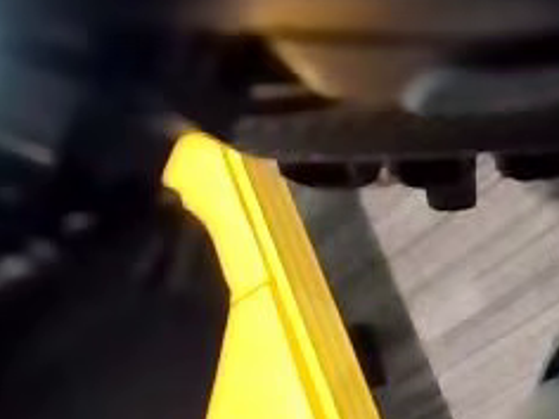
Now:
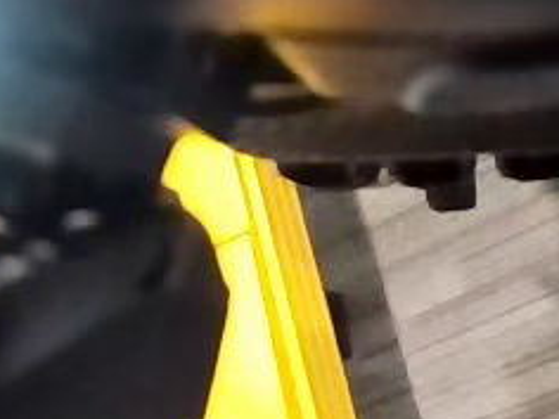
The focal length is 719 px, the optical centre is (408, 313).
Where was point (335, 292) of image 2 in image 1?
[359, 324]
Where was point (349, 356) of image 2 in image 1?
[382, 383]
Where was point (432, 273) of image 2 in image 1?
[451, 293]
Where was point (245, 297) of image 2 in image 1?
[271, 343]
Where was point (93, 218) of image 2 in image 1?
on the gripper
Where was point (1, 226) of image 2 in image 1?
on the gripper
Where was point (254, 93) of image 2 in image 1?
on the gripper
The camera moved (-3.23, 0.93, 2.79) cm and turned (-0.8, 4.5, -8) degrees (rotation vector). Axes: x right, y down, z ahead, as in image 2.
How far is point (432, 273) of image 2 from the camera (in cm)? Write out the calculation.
Same point in image 1: (451, 293)
Lens distortion: small
Corrected for the turn = (451, 293) rotated by (0.8, -4.5, 8) degrees = (398, 285)
Shift in x = 398 − 432 = -34 px
Pixels from centre = 398 − 408 = -10 px
Depth = (focal length × move right − pixels from centre × move ahead) ÷ shift = (719 × (-3.23) − (-10) × 2.79) ÷ (-34) = (-2322.37 − (-27.9)) ÷ (-34) = -2294.47 ÷ (-34) = 67.5 cm
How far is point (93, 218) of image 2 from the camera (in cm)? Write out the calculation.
Same point in image 1: it moves with the camera, so can't triangulate
Estimated depth ≈ 5.4 cm
